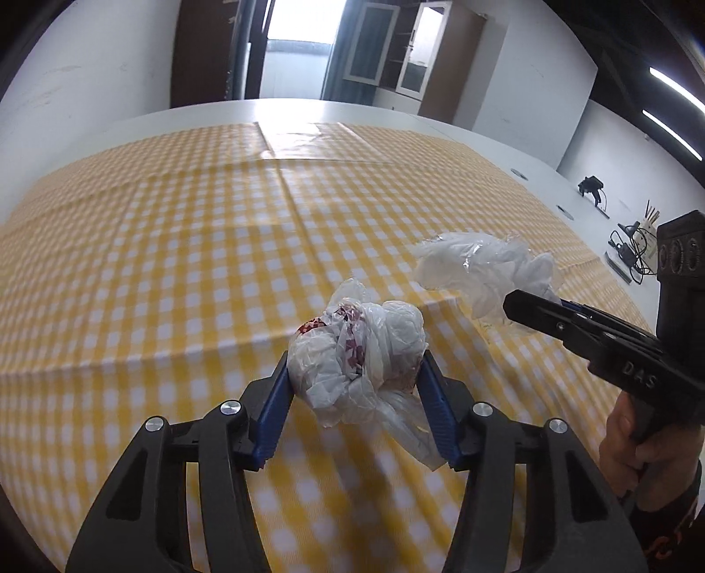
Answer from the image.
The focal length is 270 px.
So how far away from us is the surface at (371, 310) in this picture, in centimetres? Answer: It's roughly 11.3 cm from the lens.
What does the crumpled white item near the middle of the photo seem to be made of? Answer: Thin plastic
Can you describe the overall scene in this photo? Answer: A gripper with dark jaws is in the foreground above a table covered with a yellow and white checked cloth, with crumpled translucent white plastic in view. On the right, a hand holds another black gripper device marked DAS. A cabinet with open glass doors and a bright opening can be seen in the background.
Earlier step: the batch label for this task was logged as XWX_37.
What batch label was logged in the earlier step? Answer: XWX_37
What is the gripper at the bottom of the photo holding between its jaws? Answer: A crumpled whitish plastic bag with reddish markings
